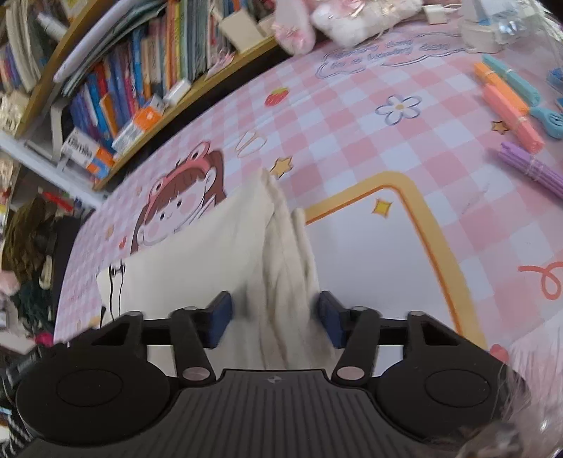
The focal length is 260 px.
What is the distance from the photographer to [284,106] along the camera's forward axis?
29.4cm

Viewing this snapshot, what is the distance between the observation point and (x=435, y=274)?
0.430 ft

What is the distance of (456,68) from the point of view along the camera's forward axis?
175 mm

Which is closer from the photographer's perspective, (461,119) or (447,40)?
(461,119)

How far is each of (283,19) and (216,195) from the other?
0.941 feet

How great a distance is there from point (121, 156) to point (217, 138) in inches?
12.84

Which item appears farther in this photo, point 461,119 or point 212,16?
point 212,16

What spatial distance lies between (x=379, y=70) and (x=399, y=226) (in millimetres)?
193

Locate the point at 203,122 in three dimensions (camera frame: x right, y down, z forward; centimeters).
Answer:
(-11.6, -19.0, 41.0)

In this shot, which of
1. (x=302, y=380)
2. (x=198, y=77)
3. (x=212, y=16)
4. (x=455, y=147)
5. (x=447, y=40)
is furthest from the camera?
(x=198, y=77)

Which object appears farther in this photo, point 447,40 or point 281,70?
point 281,70

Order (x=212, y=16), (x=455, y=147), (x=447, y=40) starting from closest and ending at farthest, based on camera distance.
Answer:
(x=455, y=147) → (x=447, y=40) → (x=212, y=16)

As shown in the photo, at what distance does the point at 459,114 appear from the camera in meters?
0.158

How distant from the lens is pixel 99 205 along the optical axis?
605 mm

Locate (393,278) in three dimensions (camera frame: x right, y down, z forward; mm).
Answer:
(73, 27, 146)

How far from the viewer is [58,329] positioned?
484mm

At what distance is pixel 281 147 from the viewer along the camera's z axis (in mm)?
260

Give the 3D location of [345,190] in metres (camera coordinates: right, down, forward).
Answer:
(0.056, -0.034, 0.193)

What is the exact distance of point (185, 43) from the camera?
389 millimetres

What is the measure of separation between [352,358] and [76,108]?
2.347 ft

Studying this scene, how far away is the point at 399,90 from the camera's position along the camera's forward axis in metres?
0.204

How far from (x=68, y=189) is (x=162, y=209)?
436 millimetres

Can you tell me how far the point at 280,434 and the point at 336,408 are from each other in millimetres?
14
